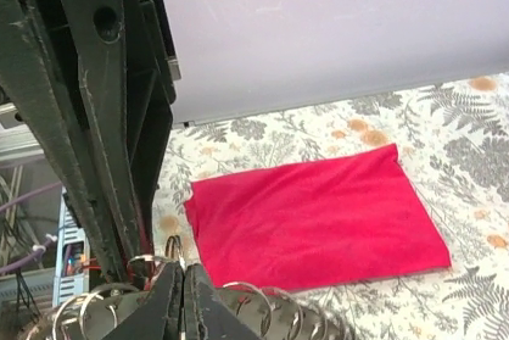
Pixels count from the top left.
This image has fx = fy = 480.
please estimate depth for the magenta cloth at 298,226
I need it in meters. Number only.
0.612
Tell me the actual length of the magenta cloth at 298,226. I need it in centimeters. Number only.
29.3
